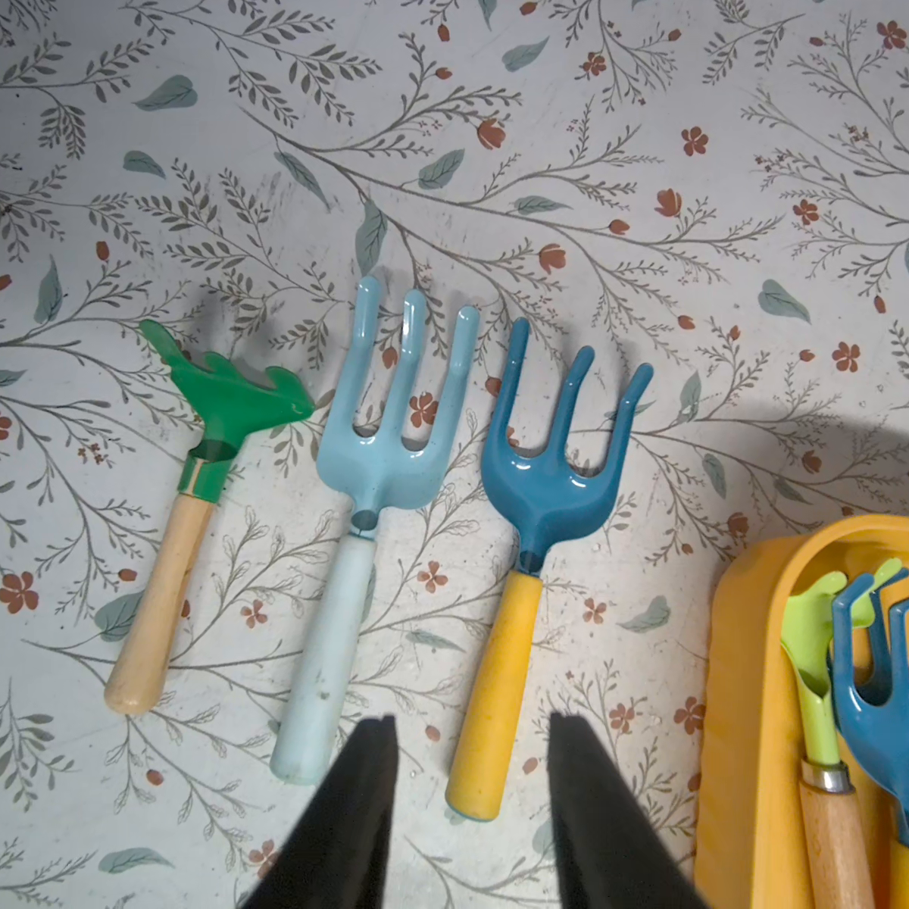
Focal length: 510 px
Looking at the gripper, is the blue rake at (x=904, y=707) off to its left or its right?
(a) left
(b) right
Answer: b
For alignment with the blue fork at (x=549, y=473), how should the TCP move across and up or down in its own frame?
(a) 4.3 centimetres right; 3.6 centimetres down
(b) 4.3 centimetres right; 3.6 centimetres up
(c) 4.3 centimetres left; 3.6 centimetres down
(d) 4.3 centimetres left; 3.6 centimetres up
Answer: a
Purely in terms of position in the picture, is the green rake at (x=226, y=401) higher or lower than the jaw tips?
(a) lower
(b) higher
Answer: b
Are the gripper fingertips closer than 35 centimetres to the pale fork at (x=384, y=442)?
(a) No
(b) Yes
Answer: b
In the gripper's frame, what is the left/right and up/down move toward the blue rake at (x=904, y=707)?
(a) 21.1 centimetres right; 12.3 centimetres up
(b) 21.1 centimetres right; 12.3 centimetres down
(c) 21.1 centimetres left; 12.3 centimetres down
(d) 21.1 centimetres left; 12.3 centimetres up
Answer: b
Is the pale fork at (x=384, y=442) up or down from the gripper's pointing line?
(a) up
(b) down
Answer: b
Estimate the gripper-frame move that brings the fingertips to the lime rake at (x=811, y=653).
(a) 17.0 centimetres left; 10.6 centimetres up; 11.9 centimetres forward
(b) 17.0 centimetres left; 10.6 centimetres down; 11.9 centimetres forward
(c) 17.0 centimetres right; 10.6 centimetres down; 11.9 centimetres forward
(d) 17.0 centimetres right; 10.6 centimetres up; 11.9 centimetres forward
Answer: c
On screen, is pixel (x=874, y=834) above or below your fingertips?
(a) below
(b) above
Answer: a
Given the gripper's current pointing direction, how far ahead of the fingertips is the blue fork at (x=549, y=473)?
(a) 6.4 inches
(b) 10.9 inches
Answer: a
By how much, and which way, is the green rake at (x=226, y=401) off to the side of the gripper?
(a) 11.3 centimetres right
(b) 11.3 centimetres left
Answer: b
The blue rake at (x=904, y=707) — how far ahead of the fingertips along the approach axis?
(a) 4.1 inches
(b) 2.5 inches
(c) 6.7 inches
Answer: a
